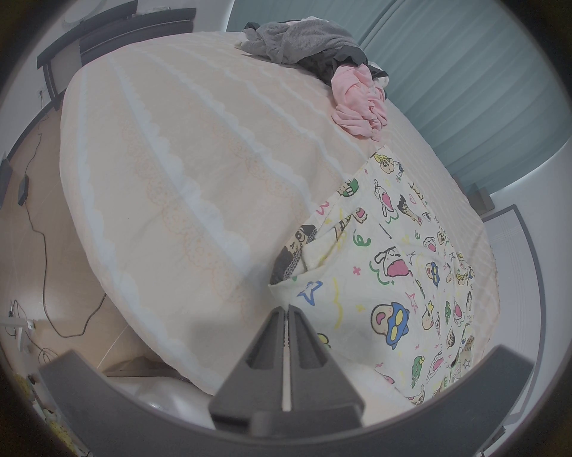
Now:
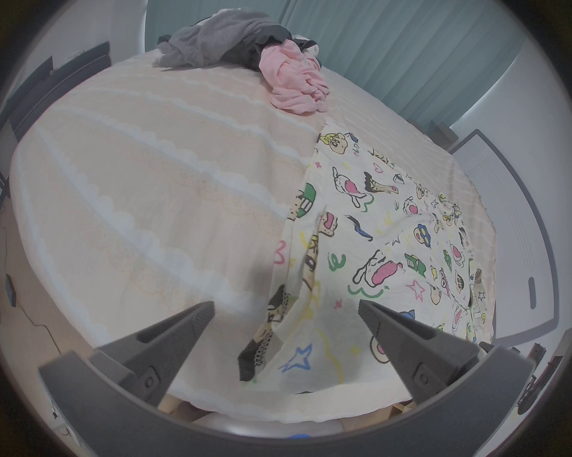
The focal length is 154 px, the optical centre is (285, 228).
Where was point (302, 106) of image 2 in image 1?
[358, 129]
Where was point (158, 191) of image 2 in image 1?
[214, 152]
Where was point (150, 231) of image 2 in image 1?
[196, 181]
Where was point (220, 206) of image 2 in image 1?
[263, 185]
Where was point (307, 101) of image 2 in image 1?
[365, 125]
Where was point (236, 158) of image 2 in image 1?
[289, 152]
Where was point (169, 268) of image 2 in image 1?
[200, 217]
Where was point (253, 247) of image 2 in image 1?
[280, 229]
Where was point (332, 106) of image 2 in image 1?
[385, 138]
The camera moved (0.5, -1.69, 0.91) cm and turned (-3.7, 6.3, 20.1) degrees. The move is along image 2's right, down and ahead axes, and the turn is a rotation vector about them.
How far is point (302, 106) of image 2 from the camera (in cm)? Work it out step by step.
In image 1: (358, 129)
Lens distortion: too large to triangulate
Depth by eye: about 20.1 cm
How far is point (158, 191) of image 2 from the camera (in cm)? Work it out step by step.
In image 1: (214, 152)
Lens distortion: too large to triangulate
Depth by eye: about 9.8 cm
